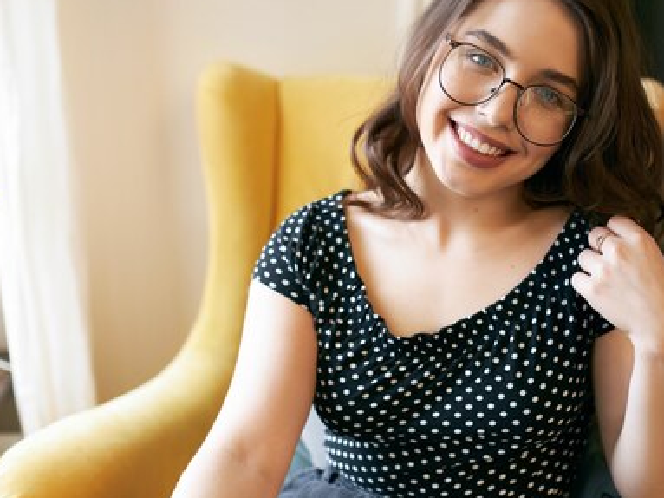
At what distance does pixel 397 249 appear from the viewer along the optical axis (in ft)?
4.07

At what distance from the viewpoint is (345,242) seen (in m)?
1.23

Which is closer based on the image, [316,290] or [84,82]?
[316,290]

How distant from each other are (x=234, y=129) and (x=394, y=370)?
27.8 inches

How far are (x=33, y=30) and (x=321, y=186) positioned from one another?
0.51 metres

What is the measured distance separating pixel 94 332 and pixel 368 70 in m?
0.71

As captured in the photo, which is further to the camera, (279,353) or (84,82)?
(84,82)

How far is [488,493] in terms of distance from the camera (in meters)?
1.16

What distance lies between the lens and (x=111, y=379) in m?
1.97

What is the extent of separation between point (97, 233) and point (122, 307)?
0.48 feet

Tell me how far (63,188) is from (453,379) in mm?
786

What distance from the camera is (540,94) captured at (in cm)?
111

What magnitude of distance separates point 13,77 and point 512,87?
32.1 inches

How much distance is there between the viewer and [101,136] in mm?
1876

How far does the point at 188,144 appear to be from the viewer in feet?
6.31

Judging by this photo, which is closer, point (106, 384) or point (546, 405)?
point (546, 405)

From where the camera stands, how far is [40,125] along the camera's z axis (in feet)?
5.34

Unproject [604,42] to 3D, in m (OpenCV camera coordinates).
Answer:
(0.30, -0.23, 1.11)

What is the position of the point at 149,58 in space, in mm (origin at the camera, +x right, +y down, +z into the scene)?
(-324, -341, 1885)

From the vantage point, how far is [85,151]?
187 cm

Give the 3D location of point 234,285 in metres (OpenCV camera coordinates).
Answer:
(-0.16, 0.06, 1.69)
